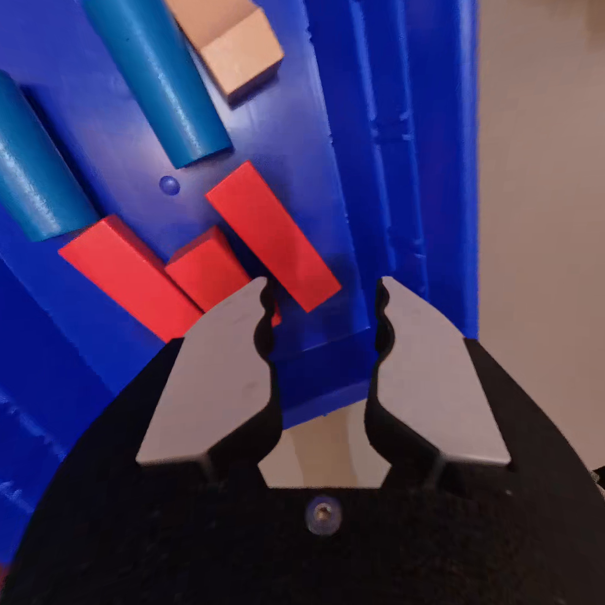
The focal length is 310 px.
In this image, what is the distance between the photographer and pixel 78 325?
19.2cm

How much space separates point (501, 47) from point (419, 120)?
13.3 cm

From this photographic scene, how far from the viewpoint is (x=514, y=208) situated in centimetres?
21.4

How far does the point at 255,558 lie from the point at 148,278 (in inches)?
6.10

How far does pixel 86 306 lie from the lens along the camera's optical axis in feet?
0.617

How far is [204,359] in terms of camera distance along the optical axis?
0.086 meters

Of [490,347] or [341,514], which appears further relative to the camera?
[490,347]

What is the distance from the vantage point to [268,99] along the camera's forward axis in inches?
6.30

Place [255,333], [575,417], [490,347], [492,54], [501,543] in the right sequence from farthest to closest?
[575,417], [490,347], [492,54], [255,333], [501,543]

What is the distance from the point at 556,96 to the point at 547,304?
0.164m

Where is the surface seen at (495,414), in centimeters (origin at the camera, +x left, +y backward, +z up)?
(-4.4, -6.6, -2.5)

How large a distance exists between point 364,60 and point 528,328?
267 millimetres

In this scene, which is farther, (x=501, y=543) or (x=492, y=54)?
(x=492, y=54)

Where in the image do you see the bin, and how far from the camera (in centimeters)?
(407, 138), 10.9 centimeters

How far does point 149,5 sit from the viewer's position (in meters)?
0.119

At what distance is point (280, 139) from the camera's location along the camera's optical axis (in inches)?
6.63

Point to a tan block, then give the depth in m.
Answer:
(213, 16), 0.132 m

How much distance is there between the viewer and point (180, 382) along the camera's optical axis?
7.9 cm

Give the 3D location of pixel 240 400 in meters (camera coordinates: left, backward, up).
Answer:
(0.014, -0.073, -0.023)
